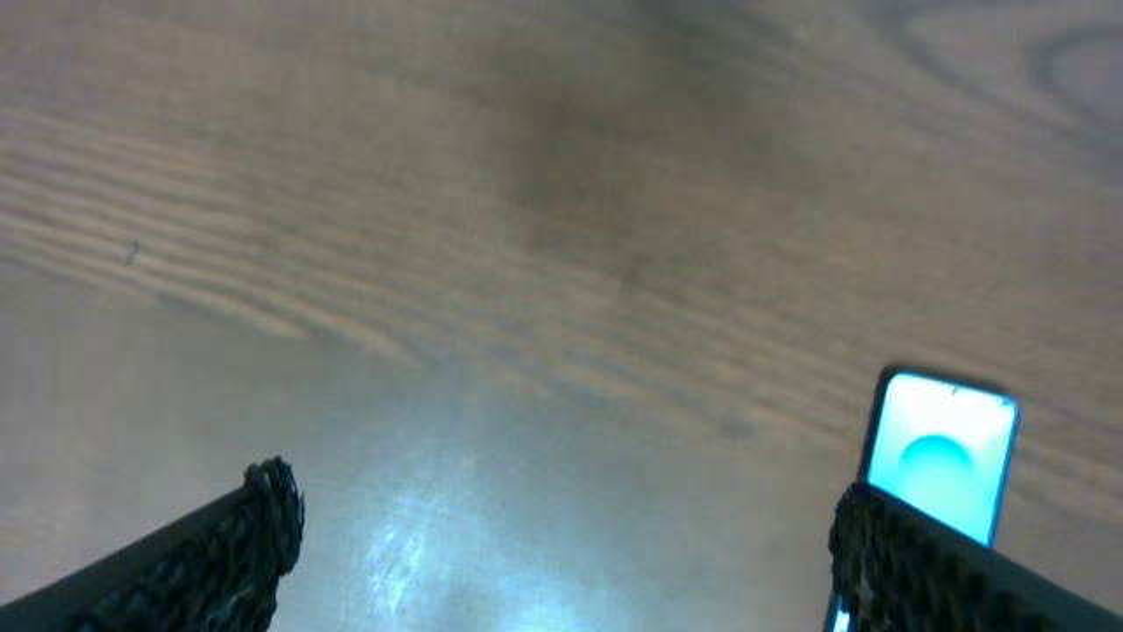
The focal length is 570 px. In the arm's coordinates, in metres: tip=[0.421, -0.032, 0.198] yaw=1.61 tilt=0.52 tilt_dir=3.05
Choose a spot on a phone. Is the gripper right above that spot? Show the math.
Phone: at (937, 448)
Going straight down, the gripper lands at: (534, 403)
Error right in the picture ≈ 0.217 m
Error up in the picture ≈ -0.023 m
Picture right, in the arm's axes = (cos(yaw), sin(yaw)) = (cos(1.61), sin(1.61)) = (-0.039, 0.999)
Picture up, in the arm's axes = (-sin(yaw), cos(yaw)) = (-0.999, -0.039)
Move = error right × picture right + error up × picture up = 0.217 × (-0.039, 0.999) + (-0.023) × (-0.999, -0.039) = (0.015, 0.218) m
New position = tip + move = (0.421, -0.032) + (0.015, 0.218) = (0.436, 0.186) m
Distance to move = √(0.015² + 0.218²) = 0.219 m
Lined up (within 0.02 m)? 0.219 ≥ 0.02, so no
